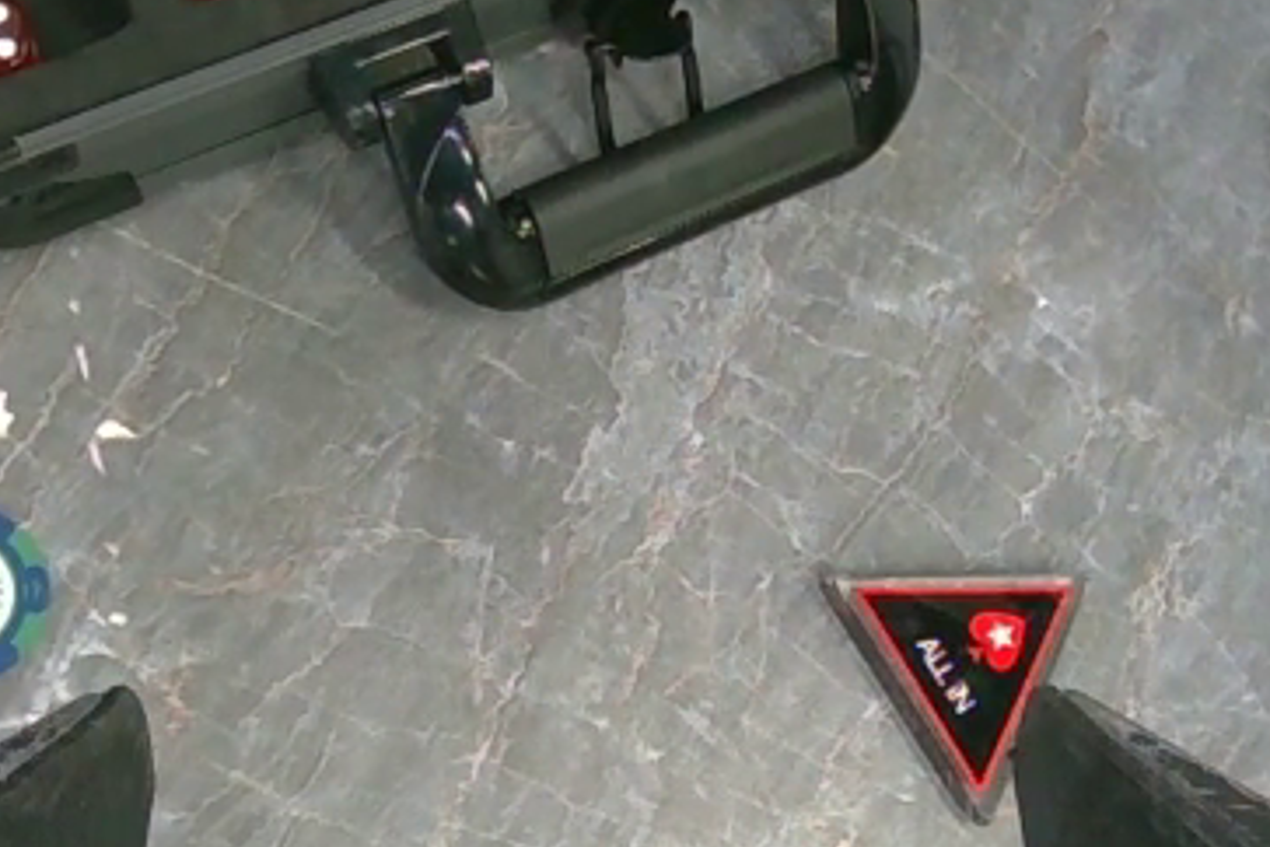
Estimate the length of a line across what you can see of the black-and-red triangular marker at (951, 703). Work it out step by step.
Actual span ~ 5.2 cm
Endpoints: (951, 579), (951, 792)
Apparent span = 792 - 579 = 213 px
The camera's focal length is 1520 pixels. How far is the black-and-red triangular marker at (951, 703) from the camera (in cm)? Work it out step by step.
Depth = focal length * actual span / apparent span = 1520 * 5.2 / 213 = 37.1 cm
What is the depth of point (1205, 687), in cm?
39.0
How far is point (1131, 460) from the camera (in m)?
0.397
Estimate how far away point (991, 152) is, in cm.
40.3
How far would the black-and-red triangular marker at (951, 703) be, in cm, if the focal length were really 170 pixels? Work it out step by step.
Depth = focal length * actual span / apparent span = 170 * 5.2 / 213 = 4.2 cm
